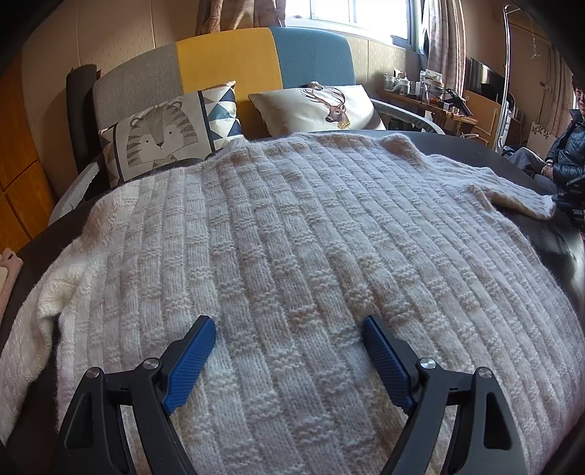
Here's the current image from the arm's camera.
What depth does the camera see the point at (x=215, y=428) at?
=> In camera coordinates, the point at (x=215, y=428) has a depth of 7.8 centimetres.
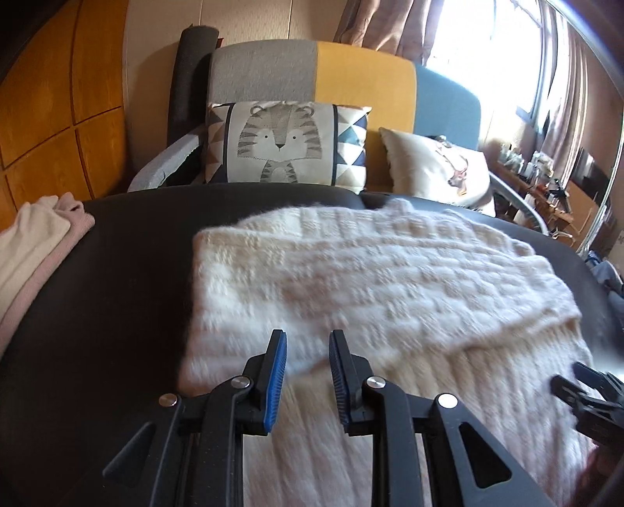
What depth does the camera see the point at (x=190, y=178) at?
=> In camera coordinates, the point at (x=190, y=178) has a depth of 74.7 centimetres.
